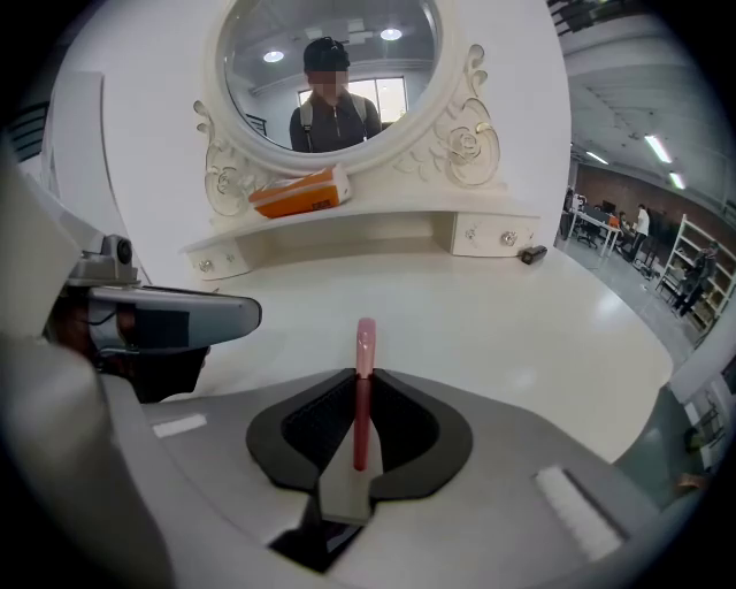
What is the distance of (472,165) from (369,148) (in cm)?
20.0

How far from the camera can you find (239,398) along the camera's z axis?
0.117 meters

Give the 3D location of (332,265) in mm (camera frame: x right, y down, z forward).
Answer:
(-58, -41, 294)

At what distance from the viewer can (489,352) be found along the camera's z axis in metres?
0.130

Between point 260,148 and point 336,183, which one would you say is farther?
point 260,148

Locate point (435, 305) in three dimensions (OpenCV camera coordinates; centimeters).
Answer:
(7.7, 1.8, 18.6)

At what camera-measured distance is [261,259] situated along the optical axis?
1.118 feet

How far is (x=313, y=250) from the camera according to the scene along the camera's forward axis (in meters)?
0.360

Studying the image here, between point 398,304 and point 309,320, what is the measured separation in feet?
0.334

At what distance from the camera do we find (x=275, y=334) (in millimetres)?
175

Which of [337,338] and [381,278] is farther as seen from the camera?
[381,278]

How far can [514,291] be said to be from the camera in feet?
0.612

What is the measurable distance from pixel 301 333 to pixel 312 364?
4.3 centimetres

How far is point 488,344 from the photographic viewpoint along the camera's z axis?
0.449 ft

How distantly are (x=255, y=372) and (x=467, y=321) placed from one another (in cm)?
21.3

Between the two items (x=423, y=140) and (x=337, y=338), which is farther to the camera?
(x=423, y=140)

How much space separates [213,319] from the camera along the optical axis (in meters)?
0.080
